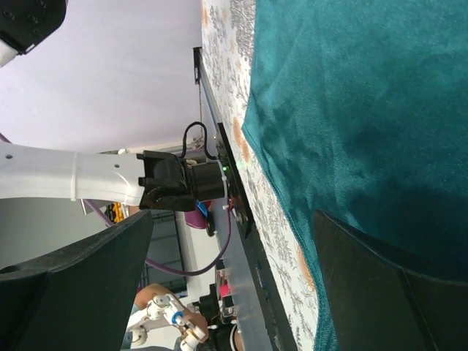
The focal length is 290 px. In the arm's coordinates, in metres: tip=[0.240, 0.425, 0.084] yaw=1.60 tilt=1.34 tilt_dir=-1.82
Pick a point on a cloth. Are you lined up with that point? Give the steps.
Cloth: at (355, 127)
Going straight down, the gripper lands at: (338, 198)
Offset right in the image ≈ -0.001 m
Offset up in the image ≈ 0.043 m
Image right, in the arm's axes = (cos(yaw), sin(yaw)) = (cos(1.60), sin(1.60)) = (-0.029, 1.000)
Image up, in the arm's axes = (-sin(yaw), cos(yaw)) = (-1.000, -0.029)
Move = offset right × image right + offset up × image up = -0.001 × (-0.029, 1.000) + 0.043 × (-1.000, -0.029) = (-0.043, -0.002) m
Goal = tip + move = (0.240, 0.425) + (-0.043, -0.002) = (0.197, 0.423) m
Distance to move = √((-0.043)² + (-0.002)²) = 0.043 m
Lined up (within 0.02 m)? 0.043 ≥ 0.02, so no
